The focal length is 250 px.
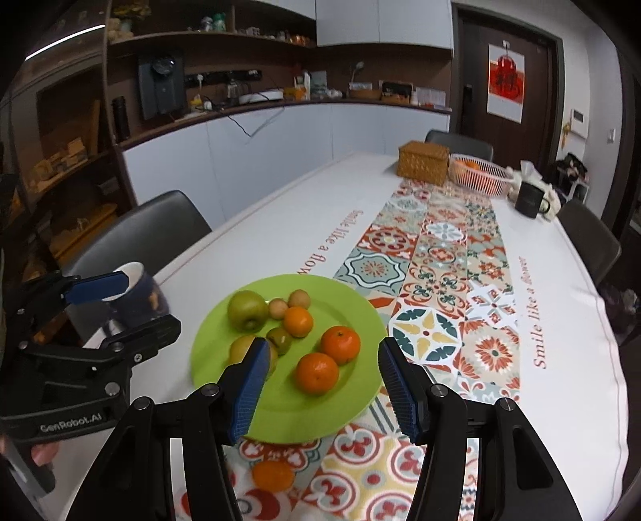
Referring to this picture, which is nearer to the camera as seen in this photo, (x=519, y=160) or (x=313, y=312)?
(x=313, y=312)

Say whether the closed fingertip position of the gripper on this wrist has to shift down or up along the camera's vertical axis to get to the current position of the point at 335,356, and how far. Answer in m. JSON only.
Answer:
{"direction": "down", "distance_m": 0.042}

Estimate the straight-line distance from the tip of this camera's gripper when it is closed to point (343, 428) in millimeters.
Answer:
131

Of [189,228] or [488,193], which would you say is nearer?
[189,228]

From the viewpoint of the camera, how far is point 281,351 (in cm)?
25.1

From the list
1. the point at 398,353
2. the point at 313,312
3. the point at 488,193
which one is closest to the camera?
the point at 398,353

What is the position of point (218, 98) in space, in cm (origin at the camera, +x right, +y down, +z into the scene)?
(-66.0, -110.7, 114.2)

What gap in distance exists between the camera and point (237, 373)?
9.0 centimetres

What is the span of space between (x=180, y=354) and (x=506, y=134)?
2438 mm

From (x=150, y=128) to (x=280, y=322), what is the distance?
133.0 centimetres

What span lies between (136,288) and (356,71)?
86.99 inches

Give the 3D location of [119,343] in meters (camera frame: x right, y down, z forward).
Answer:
(-0.102, 0.034, 0.088)

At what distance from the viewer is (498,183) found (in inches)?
23.44

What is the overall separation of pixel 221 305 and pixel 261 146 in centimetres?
113.2

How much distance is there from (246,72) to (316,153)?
820mm

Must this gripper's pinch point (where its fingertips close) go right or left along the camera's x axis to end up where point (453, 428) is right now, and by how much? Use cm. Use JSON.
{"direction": "right", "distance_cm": 3.8}

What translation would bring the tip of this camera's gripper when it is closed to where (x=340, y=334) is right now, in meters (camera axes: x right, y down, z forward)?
(0.015, 0.022, 0.111)

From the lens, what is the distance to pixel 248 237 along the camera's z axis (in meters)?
0.47

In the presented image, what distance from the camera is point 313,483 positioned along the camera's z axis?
16.0 centimetres

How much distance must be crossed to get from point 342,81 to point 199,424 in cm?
234.6

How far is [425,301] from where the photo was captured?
0.32 meters

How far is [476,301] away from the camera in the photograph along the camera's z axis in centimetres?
31.6

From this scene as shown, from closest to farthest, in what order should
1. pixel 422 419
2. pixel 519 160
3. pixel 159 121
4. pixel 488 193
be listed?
pixel 422 419 → pixel 488 193 → pixel 159 121 → pixel 519 160

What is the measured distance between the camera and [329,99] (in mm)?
1508

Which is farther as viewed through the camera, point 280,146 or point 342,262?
point 280,146

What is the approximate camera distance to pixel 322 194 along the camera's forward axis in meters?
0.61

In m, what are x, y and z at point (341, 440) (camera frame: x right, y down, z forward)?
(0.015, 0.152, 0.192)
